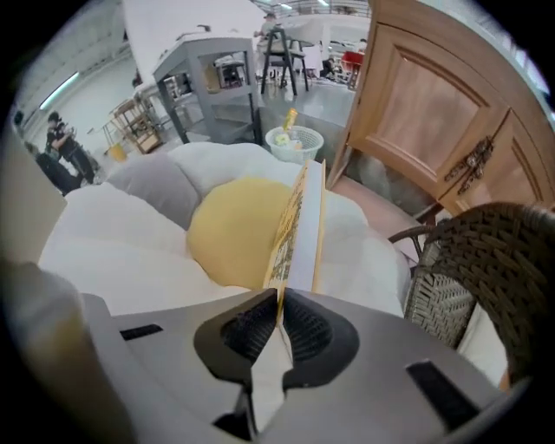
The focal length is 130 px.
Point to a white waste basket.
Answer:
[295,143]

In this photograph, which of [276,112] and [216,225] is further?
[276,112]

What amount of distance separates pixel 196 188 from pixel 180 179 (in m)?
0.060

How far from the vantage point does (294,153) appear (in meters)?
0.548

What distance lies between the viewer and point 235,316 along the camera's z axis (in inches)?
2.47

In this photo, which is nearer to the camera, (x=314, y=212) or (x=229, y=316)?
(x=229, y=316)

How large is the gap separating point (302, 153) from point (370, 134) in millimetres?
361

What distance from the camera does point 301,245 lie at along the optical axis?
0.407 feet

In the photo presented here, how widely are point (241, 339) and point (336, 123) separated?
86.5 centimetres

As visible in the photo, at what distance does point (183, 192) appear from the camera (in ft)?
1.163

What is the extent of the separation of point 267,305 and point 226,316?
3.9cm

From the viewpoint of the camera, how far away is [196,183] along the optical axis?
1.278 ft

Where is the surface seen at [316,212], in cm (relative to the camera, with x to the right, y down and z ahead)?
(3.5, -1.5, 12.7)

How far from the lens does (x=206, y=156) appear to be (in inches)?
15.89

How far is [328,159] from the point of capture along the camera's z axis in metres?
0.728

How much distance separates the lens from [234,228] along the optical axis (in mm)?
319

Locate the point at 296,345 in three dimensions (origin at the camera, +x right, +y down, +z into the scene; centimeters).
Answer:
(1.3, 9.4, 8.5)

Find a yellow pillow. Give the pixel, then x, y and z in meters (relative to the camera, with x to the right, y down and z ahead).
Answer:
(235, 230), at (-0.110, 0.006, 0.317)

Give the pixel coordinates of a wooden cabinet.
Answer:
(434, 114)

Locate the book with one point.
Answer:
(299, 221)
